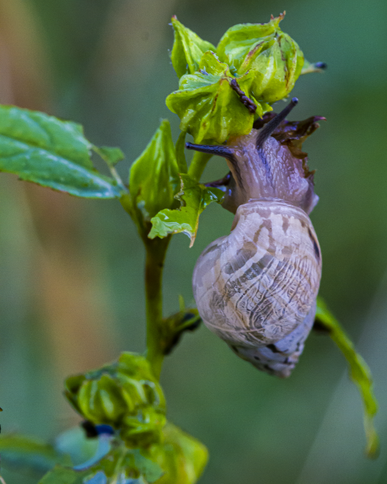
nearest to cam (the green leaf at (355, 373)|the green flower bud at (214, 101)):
green flower bud
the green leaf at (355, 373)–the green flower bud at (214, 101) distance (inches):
1.8
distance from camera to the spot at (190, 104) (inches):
2.8
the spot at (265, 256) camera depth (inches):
3.0
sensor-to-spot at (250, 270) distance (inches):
3.0
